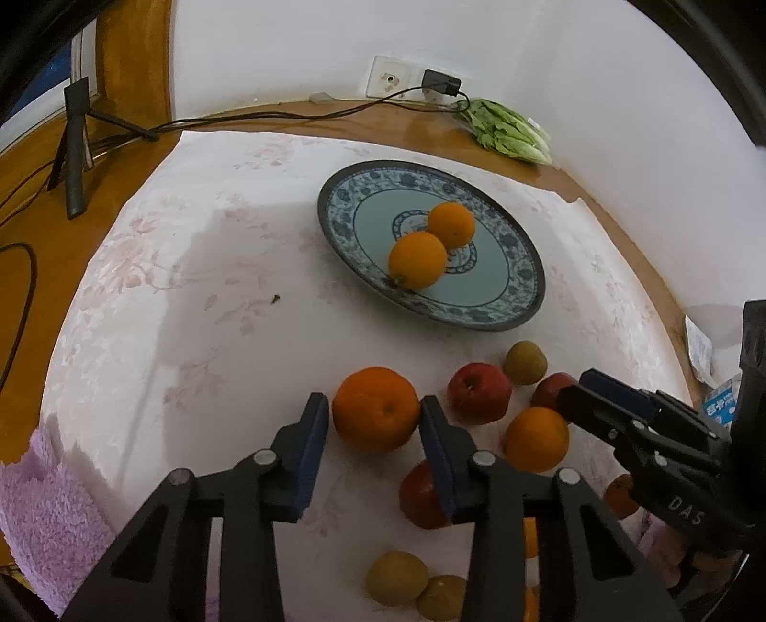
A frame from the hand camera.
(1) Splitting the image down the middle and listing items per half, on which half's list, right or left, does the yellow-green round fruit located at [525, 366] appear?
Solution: right
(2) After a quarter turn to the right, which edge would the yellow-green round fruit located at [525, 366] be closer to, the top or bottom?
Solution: bottom
